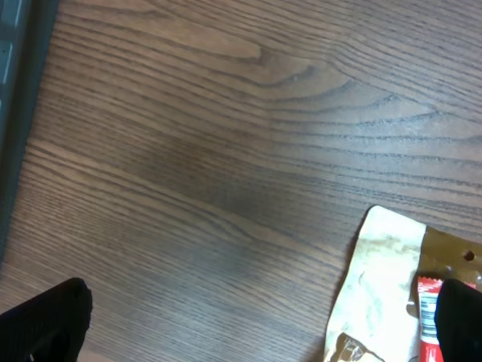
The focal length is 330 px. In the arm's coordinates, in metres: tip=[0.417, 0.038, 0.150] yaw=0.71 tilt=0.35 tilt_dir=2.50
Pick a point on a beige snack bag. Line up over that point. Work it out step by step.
Beige snack bag: at (405, 250)
Spot straight below the gripper: (274, 203)
Error right in the picture: about 0.098 m
Error up in the picture: about -0.033 m
Picture right, in the arm's axes = (cos(yaw), sin(yaw)) = (cos(0.71), sin(0.71)) = (0.758, 0.652)
Picture up, in the arm's axes = (-sin(yaw), cos(yaw)) = (-0.652, 0.758)
Move = error right * picture right + error up * picture up = 0.098 * (0.758, 0.652) + (-0.033) * (-0.652, 0.758) = (0.096, 0.039) m
Goal = tip + move = (0.417, 0.038) + (0.096, 0.039) = (0.513, 0.077) m
Length of the move = sqrt(0.096^2 + 0.039^2) = 0.104 m
Lined up already (within 0.02 m)? 0.104 >= 0.02, so no
